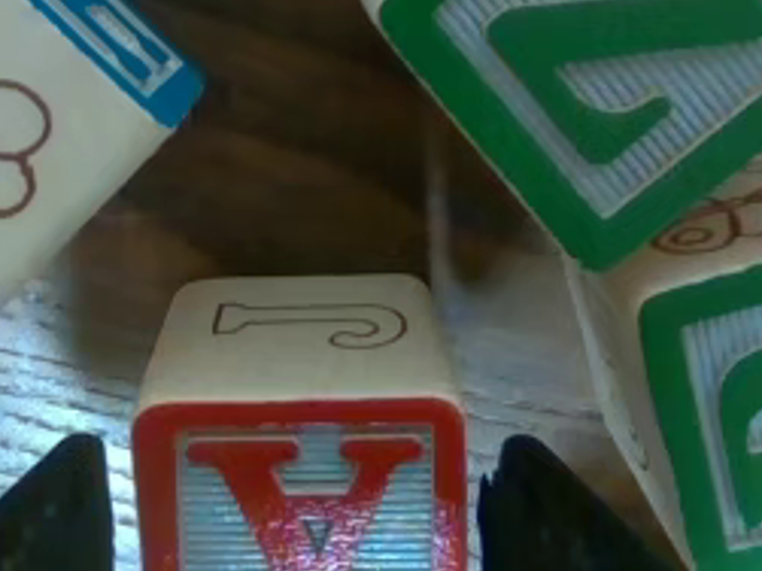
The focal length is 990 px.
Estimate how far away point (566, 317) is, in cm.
11.4
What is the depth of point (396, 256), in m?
0.113
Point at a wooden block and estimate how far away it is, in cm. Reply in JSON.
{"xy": [302, 432], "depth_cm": 8.4}
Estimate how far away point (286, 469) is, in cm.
8.5
